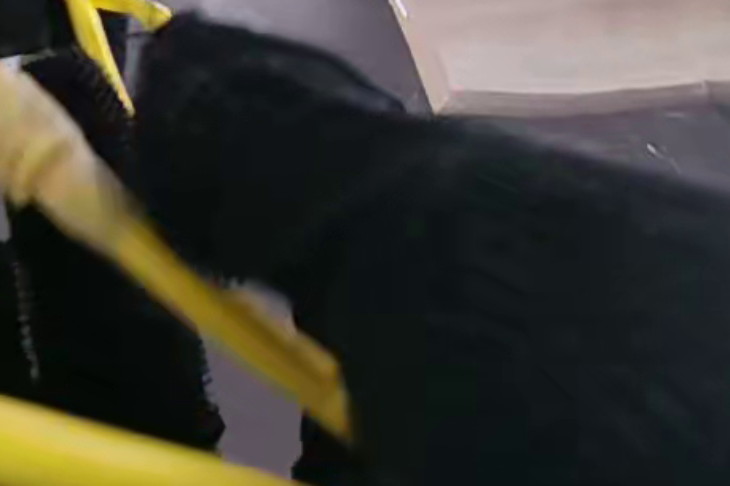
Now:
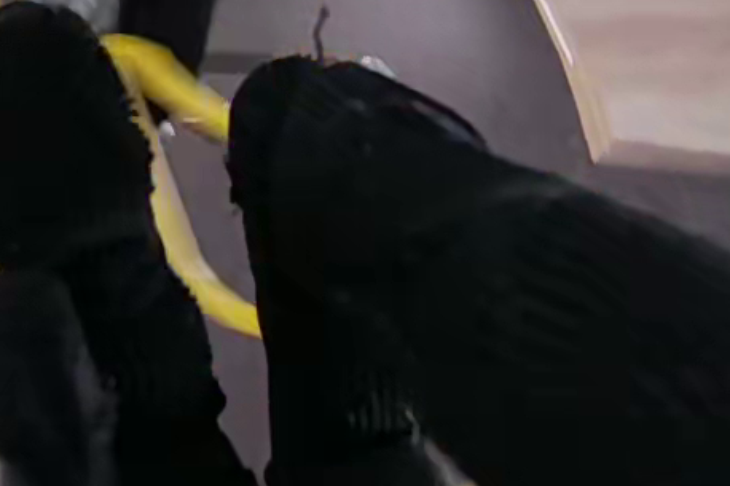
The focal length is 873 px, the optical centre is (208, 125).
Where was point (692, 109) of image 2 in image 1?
[521, 54]
